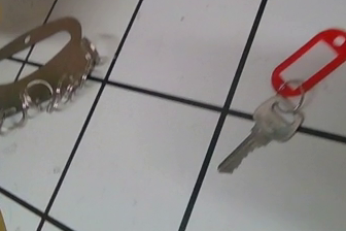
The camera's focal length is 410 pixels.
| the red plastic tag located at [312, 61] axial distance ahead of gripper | 13.5 centimeters |
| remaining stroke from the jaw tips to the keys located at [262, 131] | 11.6 centimeters |
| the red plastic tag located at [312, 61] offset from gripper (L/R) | right: 7.6 centimeters |
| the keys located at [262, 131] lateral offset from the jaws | right: 4.8 centimeters |
